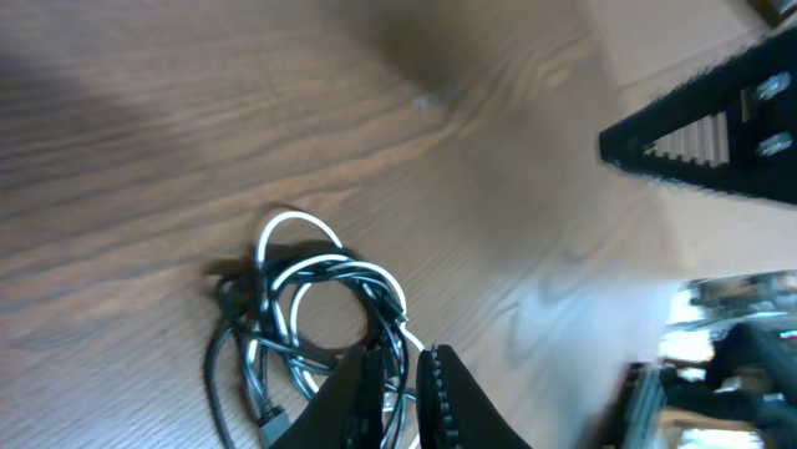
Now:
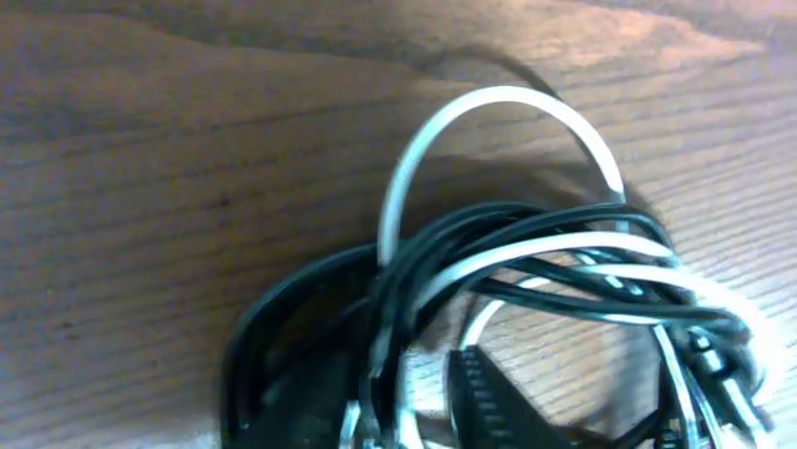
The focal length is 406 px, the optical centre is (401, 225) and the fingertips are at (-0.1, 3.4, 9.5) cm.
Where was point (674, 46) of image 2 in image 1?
[323, 203]
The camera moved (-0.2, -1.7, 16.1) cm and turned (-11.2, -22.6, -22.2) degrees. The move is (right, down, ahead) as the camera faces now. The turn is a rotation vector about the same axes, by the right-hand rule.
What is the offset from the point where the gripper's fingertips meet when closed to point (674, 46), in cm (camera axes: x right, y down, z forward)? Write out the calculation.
Same point in image 1: (323, 203)
Lens distortion: small
Corrected for the turn = (323, 203) rotated by (11.2, 22.6, 22.2) degrees = (513, 124)
Parallax in x = 513 - 674 = -161 px
Pixels from centre = 513 - 401 = 112 px
Depth = (focal length * move right - pixels from centre * move ahead) / parallax = (406 * (-0.2) - 112 * 16.1) / (-161) = (-81.2 - 1803.2) / (-161) = -1884.4 / (-161) = 11.7 cm
Right of the camera = (x - centre x) * depth / focal length = (674 - 401) * 11.7 / 406 = 7.9 cm
Down from the camera = (y - centre y) * depth / focal length = (46 - 225) * 11.7 / 406 = -5.2 cm
From the fingertips = (right, down, depth) - fingertips = (7.9, -5.2, 11.7) - (-0.1, 3.4, 9.5) = (8.0, -8.6, 2.2) cm
Would closing now pinch that exact spot? no
